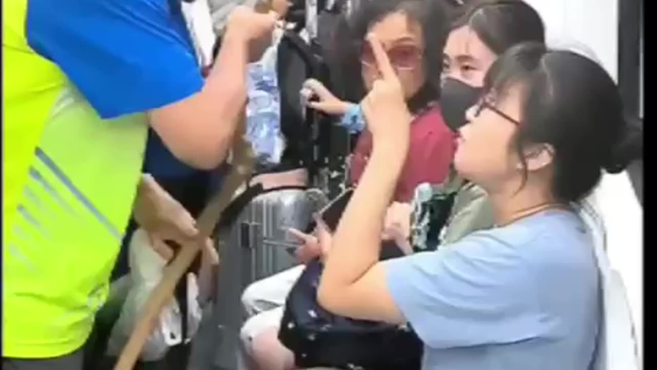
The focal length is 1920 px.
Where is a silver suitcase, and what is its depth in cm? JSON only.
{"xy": [256, 256], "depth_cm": 426.9}
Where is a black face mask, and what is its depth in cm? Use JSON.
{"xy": [457, 101], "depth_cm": 412.8}
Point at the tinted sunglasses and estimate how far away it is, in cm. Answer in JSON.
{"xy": [394, 56], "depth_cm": 414.9}
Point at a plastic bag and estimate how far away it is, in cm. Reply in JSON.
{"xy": [265, 108], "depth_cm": 424.8}
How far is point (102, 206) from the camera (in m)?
4.16
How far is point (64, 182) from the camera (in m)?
4.12
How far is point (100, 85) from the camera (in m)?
4.05
